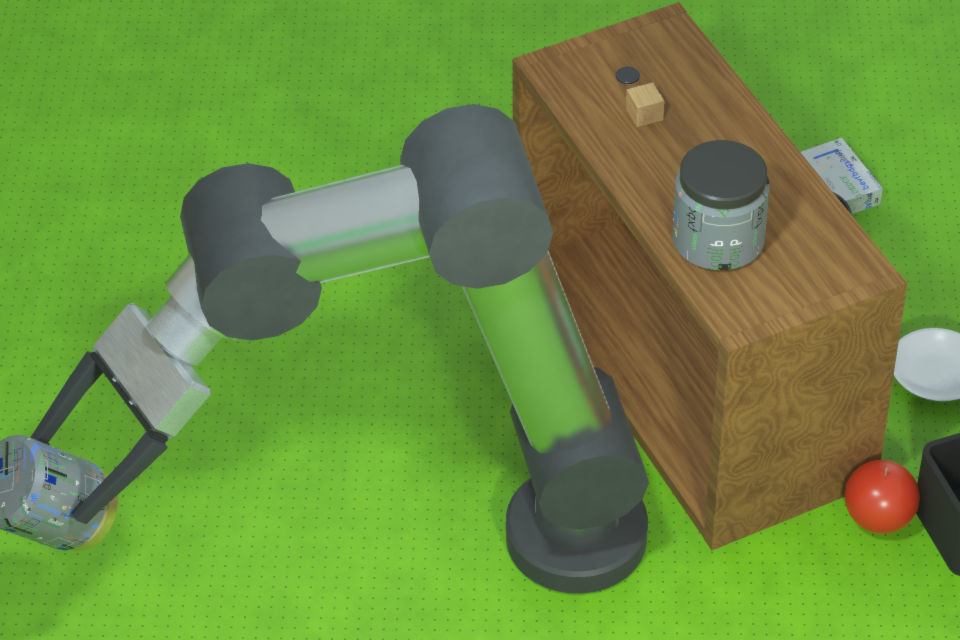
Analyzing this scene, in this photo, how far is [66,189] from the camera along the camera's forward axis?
312.5 centimetres

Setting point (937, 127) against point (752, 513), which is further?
point (937, 127)

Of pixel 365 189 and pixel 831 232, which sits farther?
pixel 831 232

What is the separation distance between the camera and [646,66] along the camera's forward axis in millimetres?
2810

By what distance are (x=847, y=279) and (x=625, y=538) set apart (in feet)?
1.148

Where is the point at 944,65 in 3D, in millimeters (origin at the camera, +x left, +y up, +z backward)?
(-544, 298, -3247)

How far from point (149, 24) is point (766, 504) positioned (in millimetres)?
1028

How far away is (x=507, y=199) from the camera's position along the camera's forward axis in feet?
7.599

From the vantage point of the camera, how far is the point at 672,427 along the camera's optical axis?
2.858 m

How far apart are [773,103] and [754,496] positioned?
63.6 centimetres

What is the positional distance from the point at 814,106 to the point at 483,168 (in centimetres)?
95.4

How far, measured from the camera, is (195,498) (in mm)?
2823

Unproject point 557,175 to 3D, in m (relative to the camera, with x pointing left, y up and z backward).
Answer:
(-0.083, 0.154, -2.951)

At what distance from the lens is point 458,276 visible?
2371 mm

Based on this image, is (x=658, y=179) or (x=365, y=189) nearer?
(x=365, y=189)

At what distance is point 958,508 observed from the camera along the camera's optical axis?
2.691 metres

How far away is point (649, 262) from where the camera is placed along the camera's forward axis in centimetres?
301.6
